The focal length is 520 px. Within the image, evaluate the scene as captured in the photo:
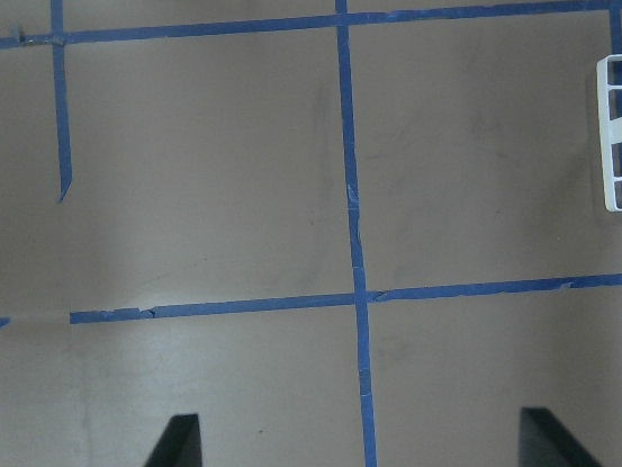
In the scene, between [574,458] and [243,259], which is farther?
[243,259]

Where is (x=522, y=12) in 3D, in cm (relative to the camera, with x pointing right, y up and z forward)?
(18.2, 19.0, 44.7)

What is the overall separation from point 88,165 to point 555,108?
404mm

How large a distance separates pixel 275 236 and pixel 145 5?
22.7 centimetres

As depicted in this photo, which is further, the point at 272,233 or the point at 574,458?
the point at 272,233

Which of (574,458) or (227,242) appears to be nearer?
(574,458)

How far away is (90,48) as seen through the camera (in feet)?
1.474

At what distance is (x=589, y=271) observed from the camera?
0.451 metres

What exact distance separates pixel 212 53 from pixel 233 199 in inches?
4.97

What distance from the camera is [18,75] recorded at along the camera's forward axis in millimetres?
450

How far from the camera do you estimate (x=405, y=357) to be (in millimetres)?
453

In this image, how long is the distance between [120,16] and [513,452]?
0.508 metres

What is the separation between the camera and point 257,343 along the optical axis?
0.453 metres

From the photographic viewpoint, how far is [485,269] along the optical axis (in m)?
0.452

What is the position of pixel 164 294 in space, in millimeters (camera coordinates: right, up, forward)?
(-126, -52, 453)

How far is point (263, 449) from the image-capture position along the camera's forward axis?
455 millimetres

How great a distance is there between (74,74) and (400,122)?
0.282m

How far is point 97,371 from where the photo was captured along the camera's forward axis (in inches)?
17.88

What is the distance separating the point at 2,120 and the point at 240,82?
0.206 meters

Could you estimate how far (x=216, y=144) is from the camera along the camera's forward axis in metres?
0.451

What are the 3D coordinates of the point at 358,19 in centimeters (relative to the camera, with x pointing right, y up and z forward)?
(4.0, 18.3, 44.8)
